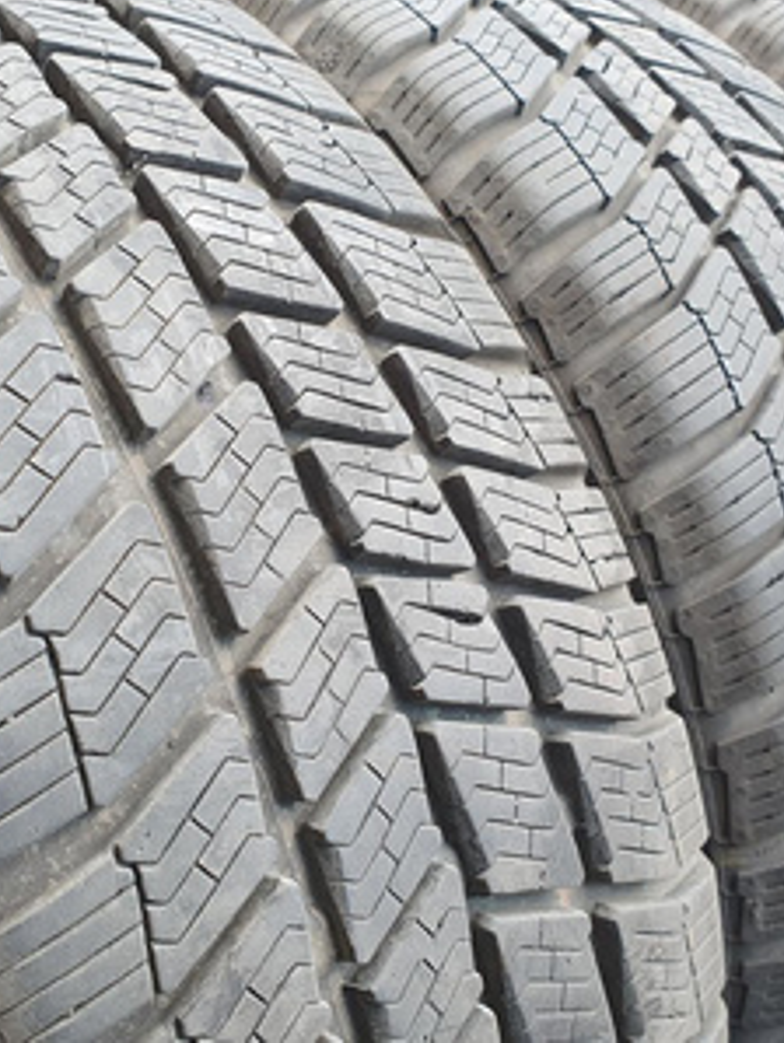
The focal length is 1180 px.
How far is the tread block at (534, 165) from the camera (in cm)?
35.4
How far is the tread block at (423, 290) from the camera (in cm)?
28.1
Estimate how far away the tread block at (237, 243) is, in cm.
25.2
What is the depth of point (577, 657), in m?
0.257
